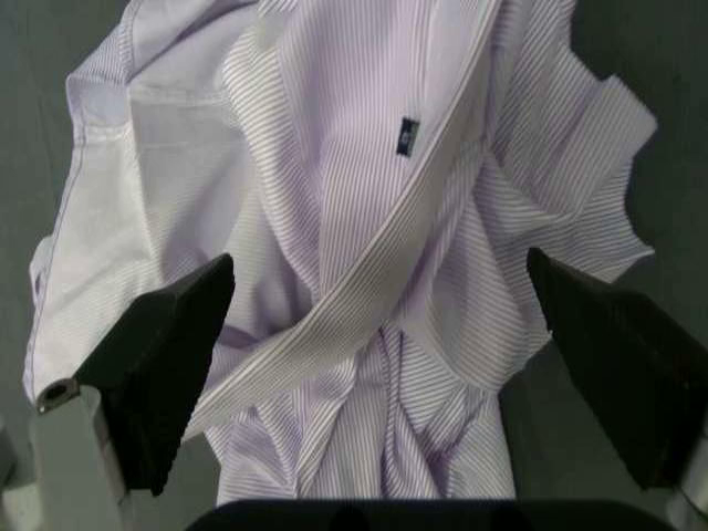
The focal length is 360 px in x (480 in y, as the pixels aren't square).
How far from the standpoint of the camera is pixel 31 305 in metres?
0.329

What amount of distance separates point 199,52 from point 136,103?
0.054m

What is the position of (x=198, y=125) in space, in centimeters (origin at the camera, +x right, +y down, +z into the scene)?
(-10.2, -7.3, 24.3)

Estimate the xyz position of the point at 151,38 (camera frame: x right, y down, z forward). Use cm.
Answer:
(-13.1, -11.4, 23.7)

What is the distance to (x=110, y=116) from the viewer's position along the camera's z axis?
0.867ft

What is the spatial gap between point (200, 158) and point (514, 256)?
7.92 inches

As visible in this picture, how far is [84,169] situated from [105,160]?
2.0cm

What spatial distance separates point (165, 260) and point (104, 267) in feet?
0.189

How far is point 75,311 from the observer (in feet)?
0.845

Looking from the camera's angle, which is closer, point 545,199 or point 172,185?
point 545,199

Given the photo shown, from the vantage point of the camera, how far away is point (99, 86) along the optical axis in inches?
10.15

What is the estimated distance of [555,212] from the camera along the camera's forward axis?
0.174 metres

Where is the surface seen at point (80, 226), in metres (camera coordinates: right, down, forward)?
(-0.206, -0.024, 0.274)

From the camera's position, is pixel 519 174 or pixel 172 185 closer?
pixel 519 174

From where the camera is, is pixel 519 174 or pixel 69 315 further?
pixel 69 315

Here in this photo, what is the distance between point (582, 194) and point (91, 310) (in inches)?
12.16

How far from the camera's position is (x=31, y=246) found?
1.091 ft

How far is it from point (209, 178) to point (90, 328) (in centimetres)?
11.5

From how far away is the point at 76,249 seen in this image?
0.271m

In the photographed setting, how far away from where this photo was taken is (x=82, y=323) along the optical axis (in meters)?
0.253

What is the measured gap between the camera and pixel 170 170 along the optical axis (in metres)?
0.246
